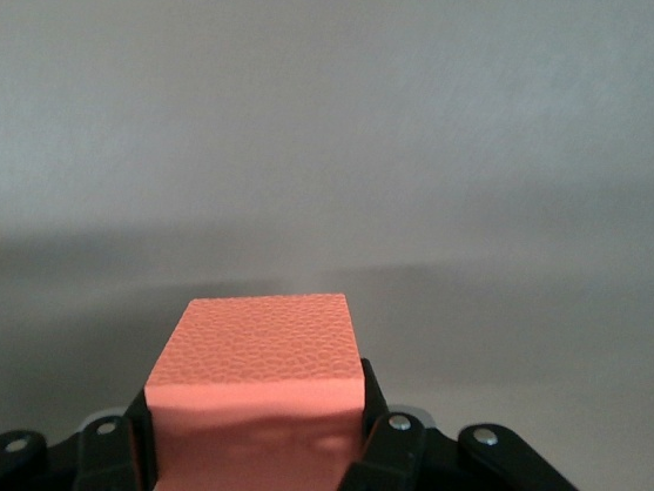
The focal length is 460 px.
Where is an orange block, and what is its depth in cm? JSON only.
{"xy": [254, 390], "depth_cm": 12.2}
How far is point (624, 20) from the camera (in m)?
0.259
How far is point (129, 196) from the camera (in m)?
0.278
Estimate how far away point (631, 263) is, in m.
0.271
